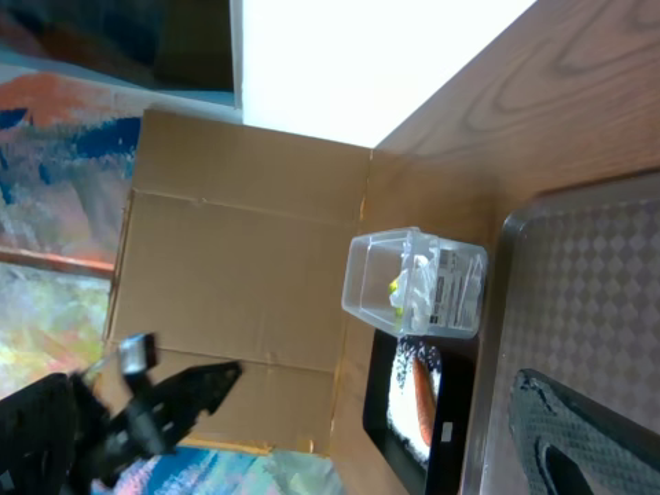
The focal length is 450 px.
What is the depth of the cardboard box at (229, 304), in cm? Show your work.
Physical span: about 80.7 cm
Endpoints: (210, 440), (255, 129)
Span in the image = sqrt((255 - 210)^2 + (440 - 129)^2) = 314 px
Distance = focal length * physical span / span in the image = 450 * 80.7 / 314 = 115.7 cm
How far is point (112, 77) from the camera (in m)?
1.156
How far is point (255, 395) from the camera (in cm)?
113.6
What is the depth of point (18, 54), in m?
1.133
